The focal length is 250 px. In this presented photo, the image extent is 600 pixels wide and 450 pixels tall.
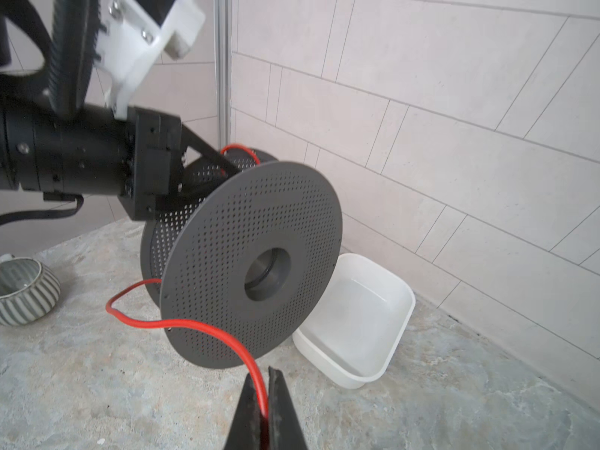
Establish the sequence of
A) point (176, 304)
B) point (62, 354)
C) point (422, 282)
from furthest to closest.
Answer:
1. point (422, 282)
2. point (62, 354)
3. point (176, 304)

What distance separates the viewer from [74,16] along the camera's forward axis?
0.096m

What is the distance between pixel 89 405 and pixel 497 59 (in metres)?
0.751

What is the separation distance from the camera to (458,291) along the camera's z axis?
0.578 meters

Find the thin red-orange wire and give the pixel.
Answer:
[191, 323]

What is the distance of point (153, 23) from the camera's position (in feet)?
0.507

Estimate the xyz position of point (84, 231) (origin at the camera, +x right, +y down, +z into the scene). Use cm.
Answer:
(-56.0, 1.6, 58.5)

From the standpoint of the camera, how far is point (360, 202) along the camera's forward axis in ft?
2.095

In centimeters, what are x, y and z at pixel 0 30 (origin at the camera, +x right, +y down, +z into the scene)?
(-14.0, -8.6, 10.6)

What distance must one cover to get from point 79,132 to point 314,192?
0.171 metres

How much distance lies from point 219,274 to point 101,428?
32.2 centimetres

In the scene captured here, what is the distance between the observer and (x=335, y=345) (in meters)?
0.466

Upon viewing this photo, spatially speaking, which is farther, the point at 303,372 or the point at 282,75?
the point at 282,75

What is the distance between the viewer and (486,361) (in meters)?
0.515

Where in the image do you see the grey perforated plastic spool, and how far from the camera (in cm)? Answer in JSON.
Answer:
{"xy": [231, 254], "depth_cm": 19.0}

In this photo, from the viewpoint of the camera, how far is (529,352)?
54.0cm

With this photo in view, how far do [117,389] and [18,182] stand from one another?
13.61 inches

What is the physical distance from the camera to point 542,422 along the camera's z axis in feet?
1.486

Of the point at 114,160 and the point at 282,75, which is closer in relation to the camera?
the point at 114,160
